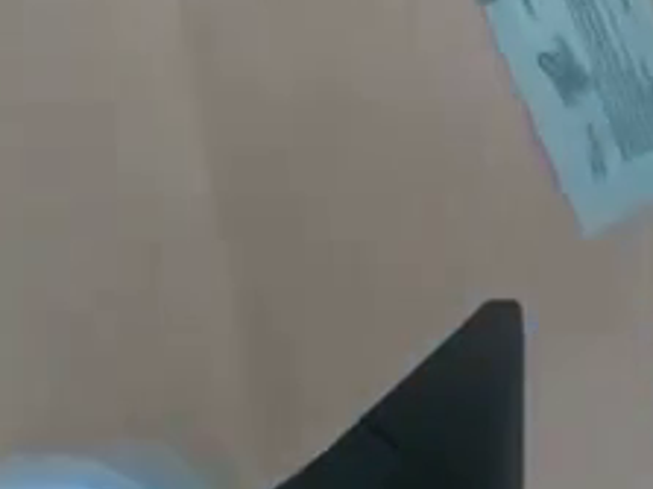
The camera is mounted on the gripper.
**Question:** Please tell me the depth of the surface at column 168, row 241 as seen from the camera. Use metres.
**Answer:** 0.207 m

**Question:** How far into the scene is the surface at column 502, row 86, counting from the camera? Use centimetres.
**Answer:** 19.9 cm

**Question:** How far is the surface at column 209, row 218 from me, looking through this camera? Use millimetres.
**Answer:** 206 mm

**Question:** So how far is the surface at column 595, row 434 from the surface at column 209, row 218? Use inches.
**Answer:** 3.8 in

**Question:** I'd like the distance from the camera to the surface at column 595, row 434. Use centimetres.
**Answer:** 20.8 cm

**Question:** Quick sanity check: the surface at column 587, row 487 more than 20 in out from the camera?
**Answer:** nope

